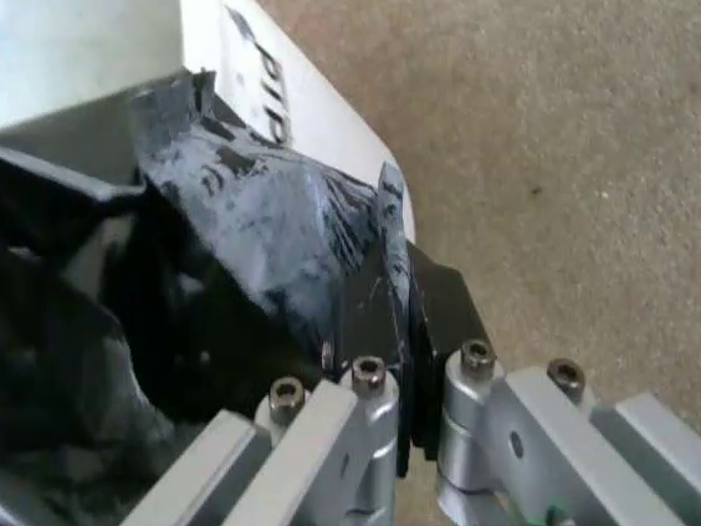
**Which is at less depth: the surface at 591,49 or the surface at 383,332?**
the surface at 383,332

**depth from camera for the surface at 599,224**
29.5 centimeters

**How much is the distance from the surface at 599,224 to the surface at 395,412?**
27.5 centimeters

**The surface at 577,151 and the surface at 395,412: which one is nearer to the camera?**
the surface at 395,412

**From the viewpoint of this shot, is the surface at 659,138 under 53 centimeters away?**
yes

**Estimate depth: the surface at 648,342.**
27.6 centimeters

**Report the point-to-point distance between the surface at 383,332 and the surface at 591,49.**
30.1 centimeters

